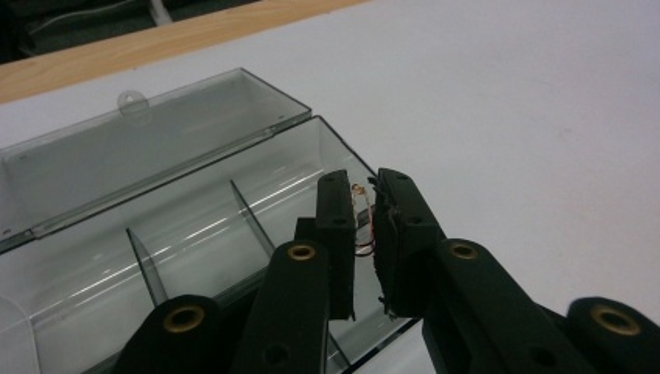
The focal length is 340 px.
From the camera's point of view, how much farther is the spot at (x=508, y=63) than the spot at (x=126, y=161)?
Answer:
roughly 9 centimetres
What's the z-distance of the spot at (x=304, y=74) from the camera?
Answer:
roughly 30 centimetres
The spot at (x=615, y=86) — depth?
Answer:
roughly 30 centimetres
